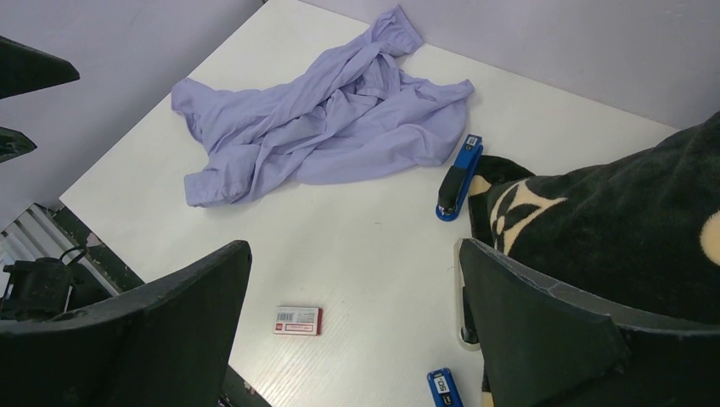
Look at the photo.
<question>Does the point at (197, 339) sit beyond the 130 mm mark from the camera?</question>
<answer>no</answer>
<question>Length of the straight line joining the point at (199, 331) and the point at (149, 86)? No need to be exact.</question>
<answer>91 cm</answer>
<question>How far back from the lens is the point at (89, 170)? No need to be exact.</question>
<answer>78 cm</answer>
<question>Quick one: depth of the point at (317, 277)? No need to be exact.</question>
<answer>58 cm</answer>
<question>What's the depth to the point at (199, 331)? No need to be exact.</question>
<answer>10 cm</answer>
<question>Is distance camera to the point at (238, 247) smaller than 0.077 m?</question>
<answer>no</answer>
